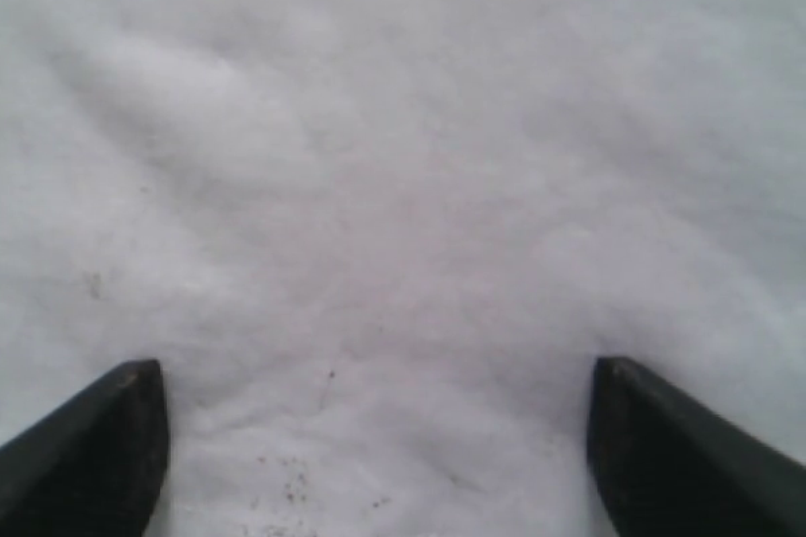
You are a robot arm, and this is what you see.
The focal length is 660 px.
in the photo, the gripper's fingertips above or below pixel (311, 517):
above
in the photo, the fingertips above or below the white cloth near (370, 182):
below
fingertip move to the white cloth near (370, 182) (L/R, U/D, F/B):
left by 2 mm, then up by 39 mm, then forward by 9 mm
